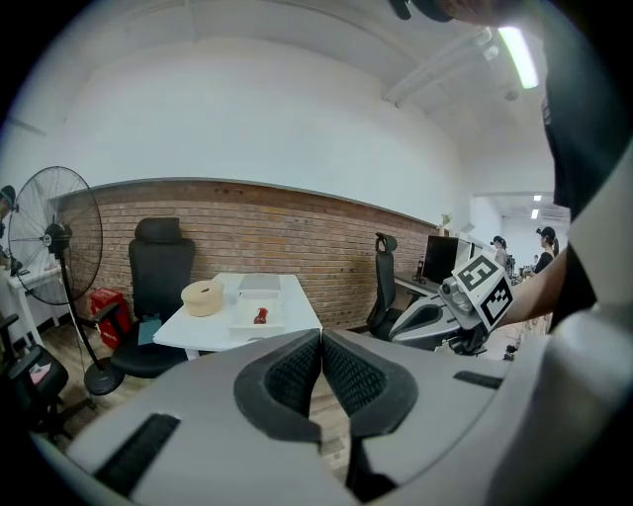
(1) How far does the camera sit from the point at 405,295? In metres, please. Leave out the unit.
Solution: 1.46
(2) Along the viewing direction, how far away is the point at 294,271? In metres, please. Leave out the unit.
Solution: 1.24
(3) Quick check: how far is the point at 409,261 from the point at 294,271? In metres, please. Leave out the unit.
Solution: 1.49
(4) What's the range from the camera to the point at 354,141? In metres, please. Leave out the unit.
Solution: 1.10
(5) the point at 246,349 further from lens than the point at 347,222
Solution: No.
